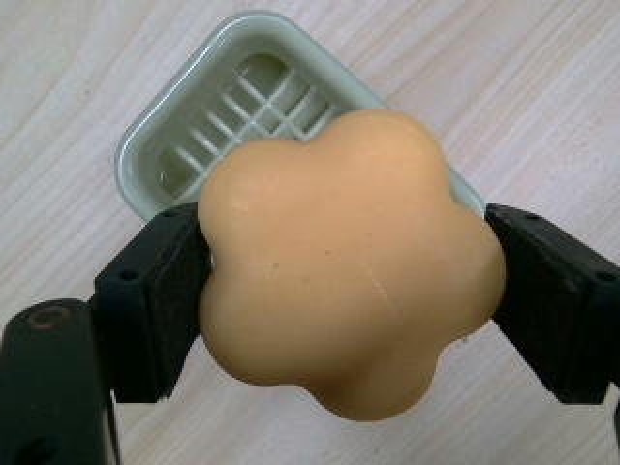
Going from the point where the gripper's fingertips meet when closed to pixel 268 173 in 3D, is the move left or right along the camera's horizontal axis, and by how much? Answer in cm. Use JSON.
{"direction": "left", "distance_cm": 2.0}

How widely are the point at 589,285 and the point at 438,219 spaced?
2.8cm

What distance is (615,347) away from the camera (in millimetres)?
72

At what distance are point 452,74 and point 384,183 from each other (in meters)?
0.116

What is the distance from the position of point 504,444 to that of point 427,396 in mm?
42

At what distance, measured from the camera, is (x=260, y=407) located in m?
0.182

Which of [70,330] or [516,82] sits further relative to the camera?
[516,82]

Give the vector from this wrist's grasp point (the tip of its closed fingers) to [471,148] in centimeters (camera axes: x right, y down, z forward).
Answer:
(5.6, -3.7, 6.4)

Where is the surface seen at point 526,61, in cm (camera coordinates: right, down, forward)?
(9.0, -7.2, 17.3)

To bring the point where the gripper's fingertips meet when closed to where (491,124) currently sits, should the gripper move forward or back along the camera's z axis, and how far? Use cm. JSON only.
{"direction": "forward", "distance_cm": 6.3}

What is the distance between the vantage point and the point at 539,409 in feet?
0.598

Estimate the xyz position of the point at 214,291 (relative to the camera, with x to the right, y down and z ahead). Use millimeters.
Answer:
(-19, 12, 85)

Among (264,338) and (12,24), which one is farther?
(12,24)

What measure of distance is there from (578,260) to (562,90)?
0.131m

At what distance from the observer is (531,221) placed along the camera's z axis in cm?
9.2

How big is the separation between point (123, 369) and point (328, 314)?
37mm

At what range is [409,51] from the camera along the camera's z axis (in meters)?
0.173

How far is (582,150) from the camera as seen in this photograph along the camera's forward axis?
6.90 inches

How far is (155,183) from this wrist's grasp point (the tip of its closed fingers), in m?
0.082

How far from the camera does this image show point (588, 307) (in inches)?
2.75

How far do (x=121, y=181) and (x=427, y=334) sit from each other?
0.373ft

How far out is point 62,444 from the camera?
48mm

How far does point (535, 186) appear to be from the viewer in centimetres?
17.6

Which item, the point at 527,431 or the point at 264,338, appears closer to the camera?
the point at 264,338

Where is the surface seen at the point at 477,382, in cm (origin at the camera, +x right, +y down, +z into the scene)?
(7.3, 6.6, 18.1)
